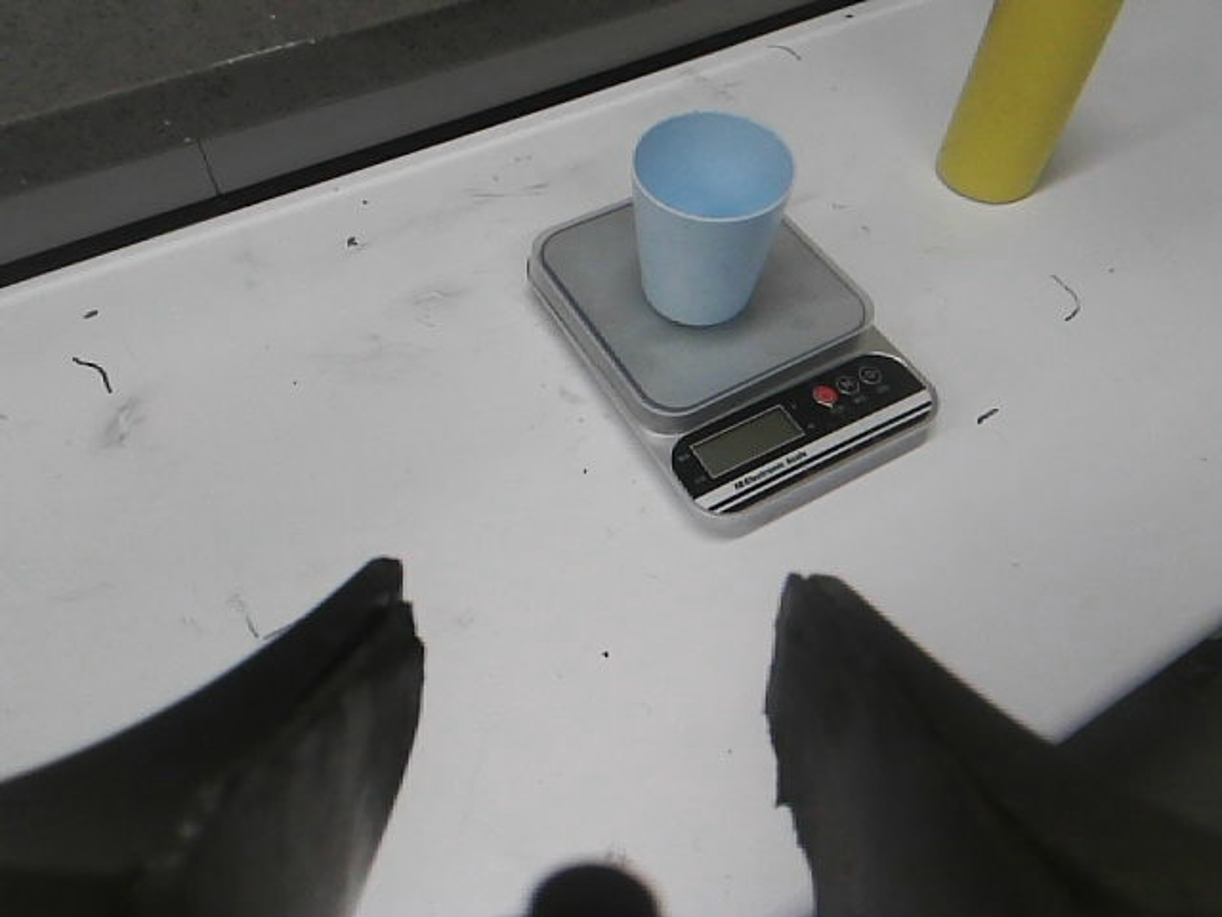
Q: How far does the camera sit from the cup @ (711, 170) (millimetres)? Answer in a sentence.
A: The z-distance from the camera to the cup @ (711, 170) is 464 millimetres.
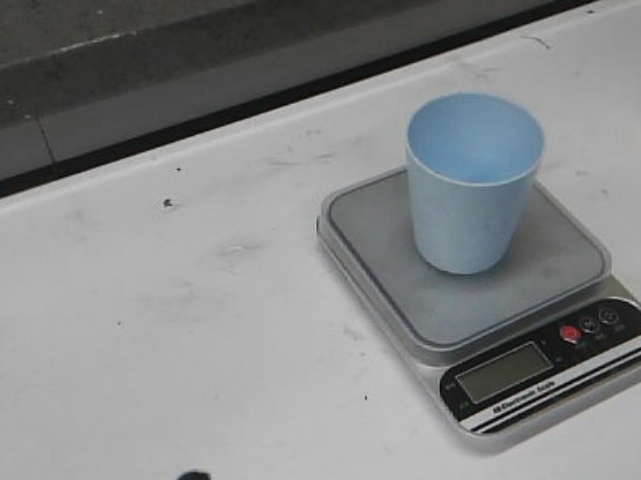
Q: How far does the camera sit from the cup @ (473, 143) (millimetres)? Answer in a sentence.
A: The z-distance from the camera to the cup @ (473, 143) is 463 millimetres.
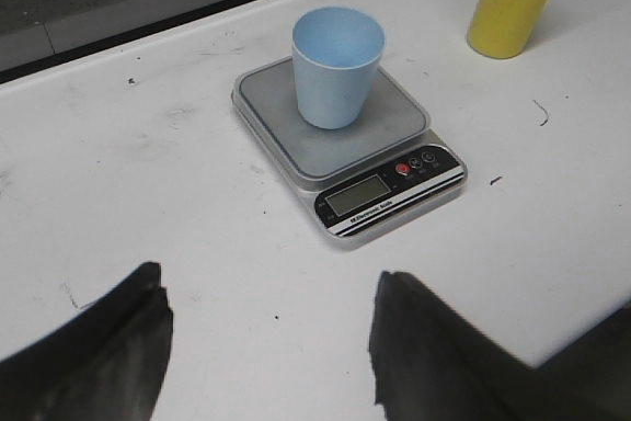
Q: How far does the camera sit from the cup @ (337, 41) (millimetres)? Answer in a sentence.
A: The z-distance from the camera to the cup @ (337, 41) is 464 millimetres.
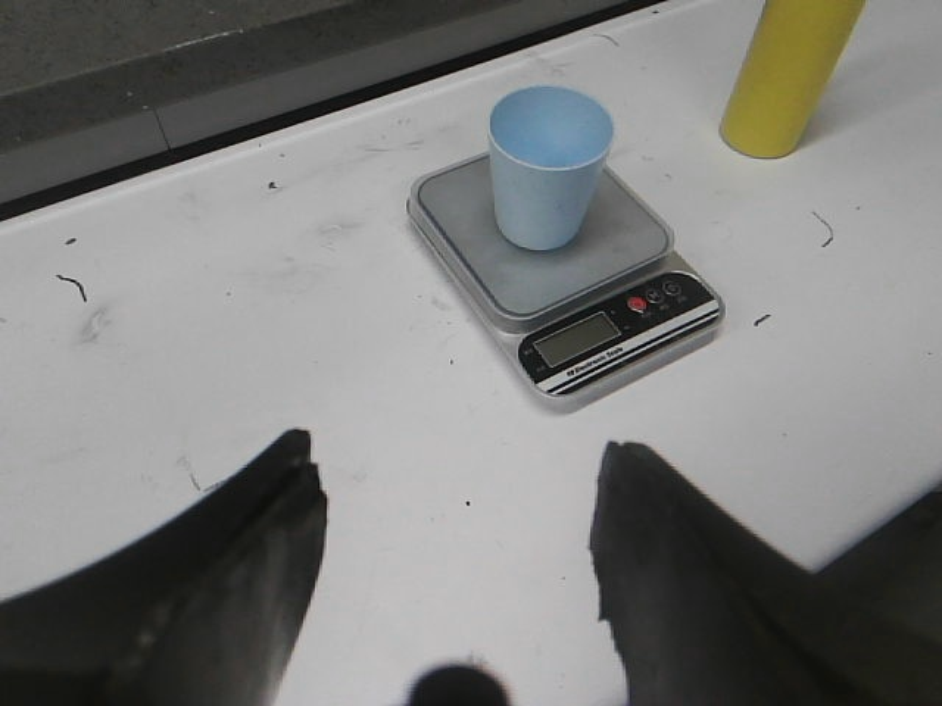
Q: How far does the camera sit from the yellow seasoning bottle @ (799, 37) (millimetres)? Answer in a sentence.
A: The z-distance from the camera to the yellow seasoning bottle @ (799, 37) is 511 millimetres.
